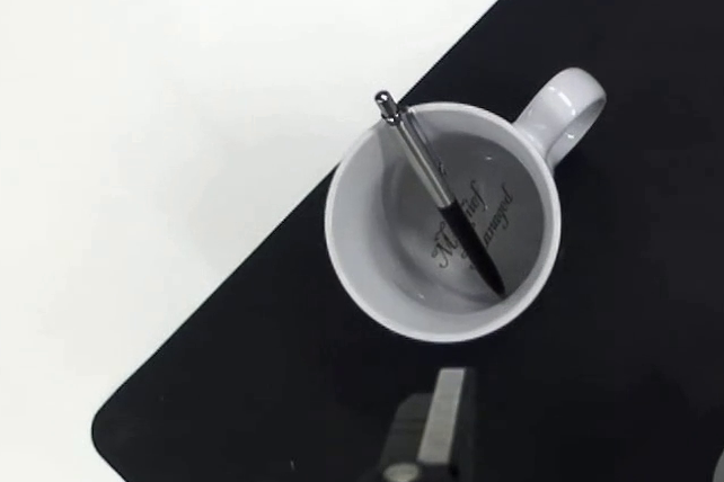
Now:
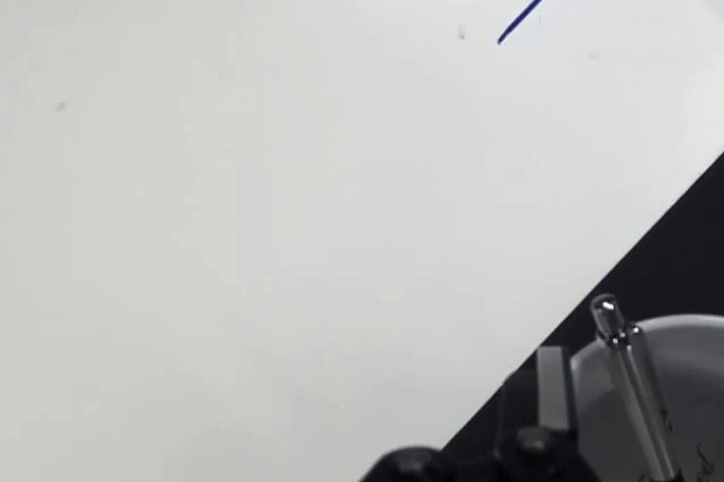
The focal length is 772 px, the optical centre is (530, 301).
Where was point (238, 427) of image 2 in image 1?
[172, 156]
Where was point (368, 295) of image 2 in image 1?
[264, 56]
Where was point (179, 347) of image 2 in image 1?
[120, 91]
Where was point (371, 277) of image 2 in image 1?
[266, 41]
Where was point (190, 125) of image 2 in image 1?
out of view
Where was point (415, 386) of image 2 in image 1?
[303, 131]
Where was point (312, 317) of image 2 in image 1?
[222, 72]
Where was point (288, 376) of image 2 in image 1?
[206, 119]
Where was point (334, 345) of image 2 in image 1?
[240, 95]
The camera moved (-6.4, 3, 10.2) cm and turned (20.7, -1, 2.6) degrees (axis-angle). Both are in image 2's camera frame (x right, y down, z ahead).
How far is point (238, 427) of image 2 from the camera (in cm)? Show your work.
Match in image 1: (172, 156)
Lens distortion: small
Without the rotation = (172, 156) rotated by (-20.7, 1, -2.6) degrees = (188, 454)
Disparity in x = 188 - 238 = -50 px
Pixels from centre = 188 - 530 = -342 px
Depth = (focal length × move right - pixels from centre × move ahead) / disparity = (772 × (-6.4) - (-342) × 10.2) / (-50) = (-4940.8 - (-3488.4)) / (-50) = -1452.4 / (-50) = 29.0 cm
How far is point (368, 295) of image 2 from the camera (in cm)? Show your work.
Match in image 1: (264, 56)
Lens distortion: small
Without the rotation = (264, 56) rotated by (-20.7, 1, -2.6) degrees = (286, 354)
Disparity in x = 286 - 368 = -82 px
Pixels from centre = 286 - 530 = -244 px
Depth = (focal length × move right - pixels from centre × move ahead) / disparity = (772 × (-6.4) - (-244) × 10.2) / (-82) = (-4940.8 - (-2488.8)) / (-82) = -2452 / (-82) = 29.9 cm
